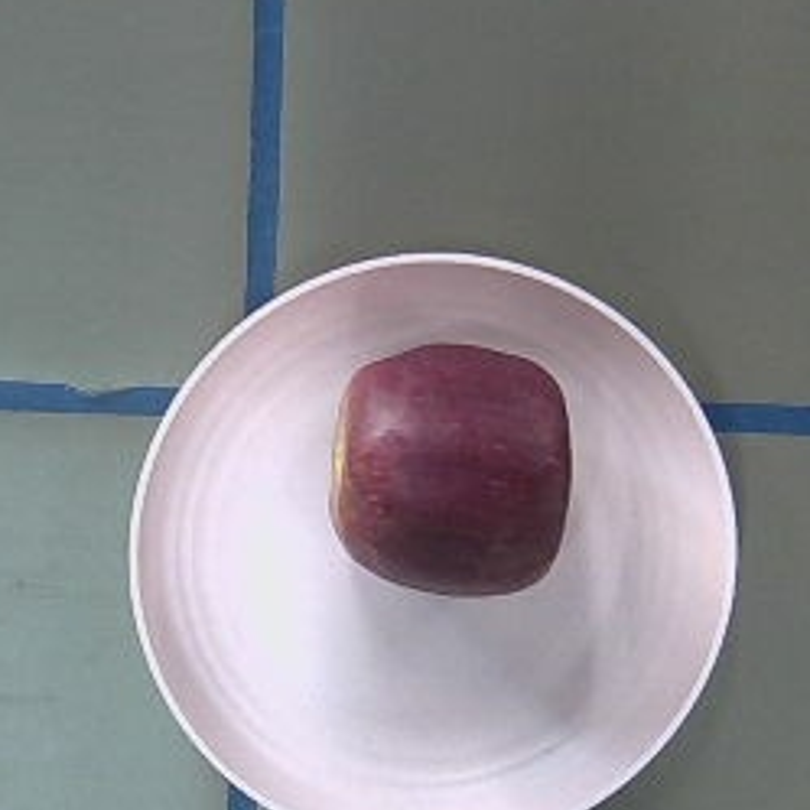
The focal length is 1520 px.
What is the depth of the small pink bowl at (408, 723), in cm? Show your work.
Actual span ≈ 19.6 cm
Opposite edges: (217, 767), (645, 339)
Span in pixels = sqrt((645 - 217)^2 + (767 - 339)^2) = 605 px
Distance = focal length * actual span / span in pixels = 1520 * 19.6 / 605 = 49.2 cm
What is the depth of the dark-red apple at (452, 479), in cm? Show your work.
Actual span ≈ 7.3 cm
Opposite edges: (452, 346), (452, 593)
Span in pixels = 593 - 346 = 247 px
Distance = focal length * actual span / span in pixels = 1520 * 7.3 / 247 = 44.9 cm
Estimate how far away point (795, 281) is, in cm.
50.5
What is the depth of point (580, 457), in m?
0.509
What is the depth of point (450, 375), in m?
0.442
